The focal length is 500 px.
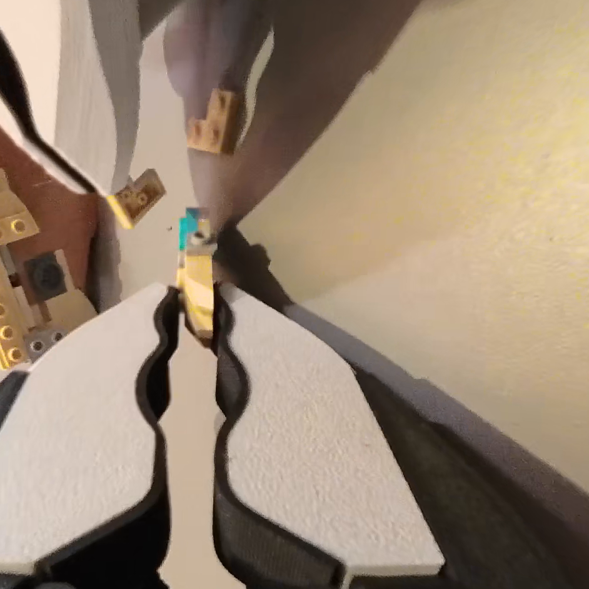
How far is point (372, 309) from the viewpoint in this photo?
11.8cm

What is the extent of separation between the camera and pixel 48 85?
3.66 inches

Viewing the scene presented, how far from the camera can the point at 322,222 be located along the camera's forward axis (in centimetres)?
12.6

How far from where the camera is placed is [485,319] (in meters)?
0.104

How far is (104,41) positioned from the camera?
89mm

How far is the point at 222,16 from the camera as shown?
146 mm

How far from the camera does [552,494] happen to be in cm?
9.7

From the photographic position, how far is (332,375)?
0.316ft

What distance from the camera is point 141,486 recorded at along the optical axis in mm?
67

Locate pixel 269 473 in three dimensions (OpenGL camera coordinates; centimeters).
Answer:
(-0.4, -2.7, -7.4)

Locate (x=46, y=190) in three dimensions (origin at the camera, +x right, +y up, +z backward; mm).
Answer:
(-92, 38, -175)
